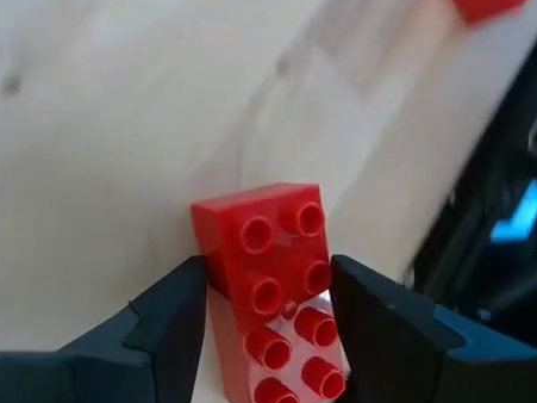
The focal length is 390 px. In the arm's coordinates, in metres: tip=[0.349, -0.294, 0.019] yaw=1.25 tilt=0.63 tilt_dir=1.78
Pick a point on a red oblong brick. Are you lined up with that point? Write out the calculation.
Red oblong brick: pixel (273, 286)
Spot straight below the gripper: (262, 275)
Error right in the picture ≈ -0.004 m
Error up in the picture ≈ 0.000 m
Picture right, in the arm's axes = (cos(yaw), sin(yaw)) = (cos(1.25), sin(1.25)) = (0.315, 0.949)
Picture up, in the arm's axes = (-sin(yaw), cos(yaw)) = (-0.949, 0.315)
Move = error right · picture right + error up · picture up = -0.004 · (0.315, 0.949) + 0.000 · (-0.949, 0.315) = (-0.001, -0.004) m
New position = tip + move = (0.349, -0.294) + (-0.001, -0.004) = (0.348, -0.298) m
Distance to move = √((-0.001)² + (-0.004)²) = 0.004 m
Lined up (within 0.02 m)? 0.004 < 0.02, so yes
